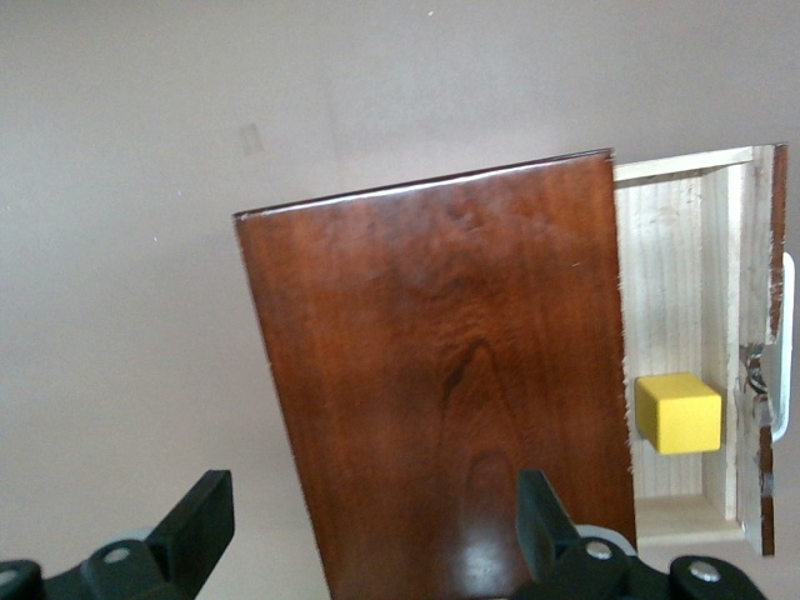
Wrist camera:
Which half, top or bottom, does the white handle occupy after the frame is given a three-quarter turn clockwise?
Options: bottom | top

top

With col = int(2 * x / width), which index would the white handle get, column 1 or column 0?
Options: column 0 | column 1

column 1

